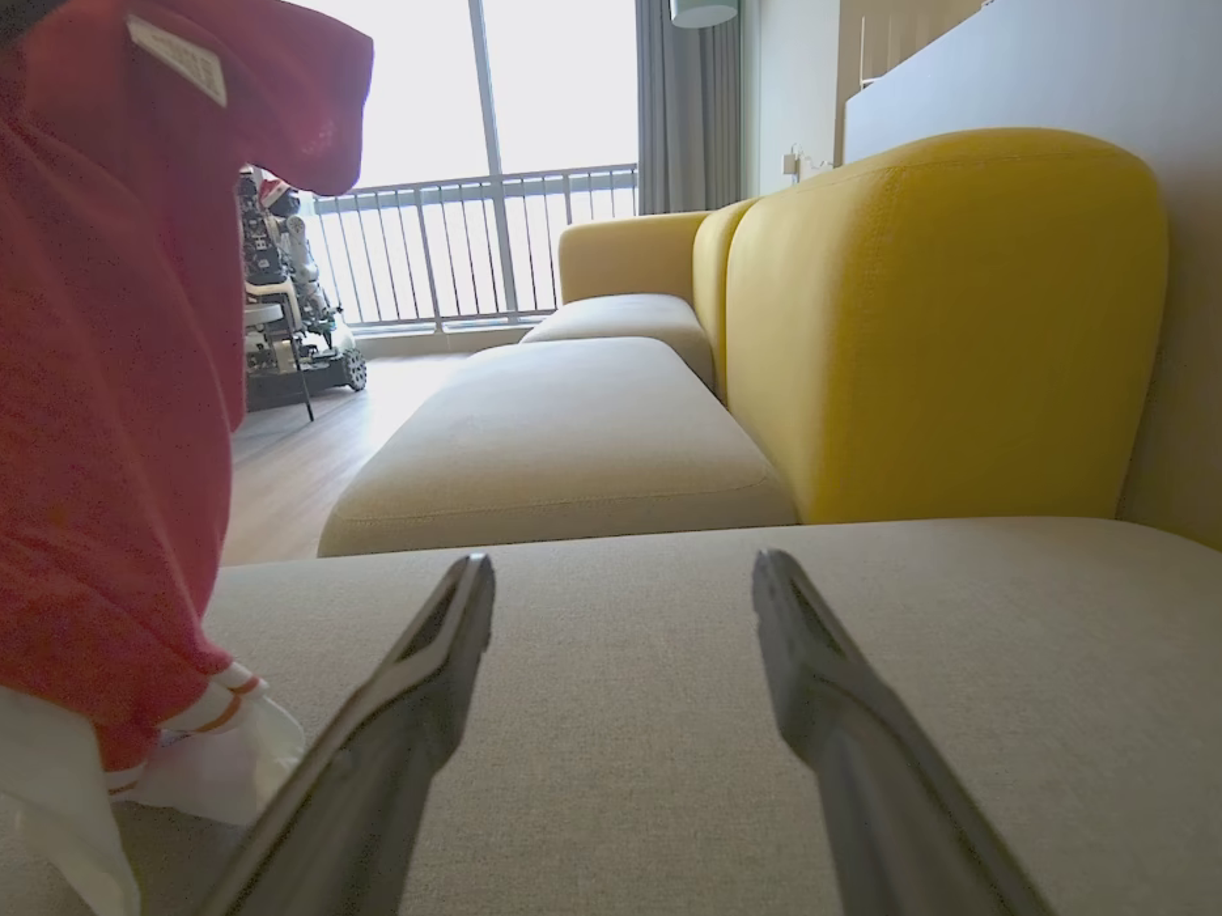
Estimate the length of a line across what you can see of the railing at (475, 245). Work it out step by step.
Real size ≈ 74.3 cm
Endpoints: (470, 179), (482, 323)
Apparent size = sqrt((482 - 470)^2 + (323 - 179)^2) = 144 px
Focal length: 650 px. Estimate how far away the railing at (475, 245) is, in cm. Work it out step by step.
Distance = focal length * real size / apparent size = 650 * 74.3 / 144 = 335.4 cm
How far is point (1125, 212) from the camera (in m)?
0.51
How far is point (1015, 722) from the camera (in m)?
0.30
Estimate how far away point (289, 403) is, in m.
2.65
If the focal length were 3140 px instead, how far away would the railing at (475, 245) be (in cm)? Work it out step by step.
Distance = focal length * real size / apparent size = 3140 * 74.3 / 144 = 1620.2 cm
